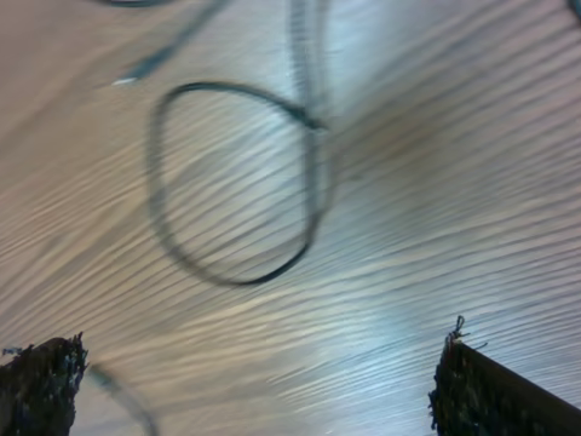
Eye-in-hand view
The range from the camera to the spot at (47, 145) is 30.8 centimeters.
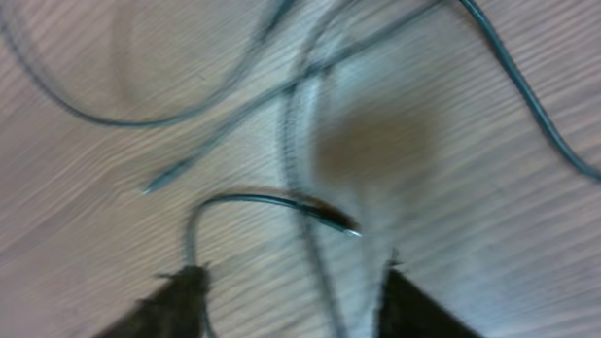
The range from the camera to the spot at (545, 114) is 17.6 centimeters.
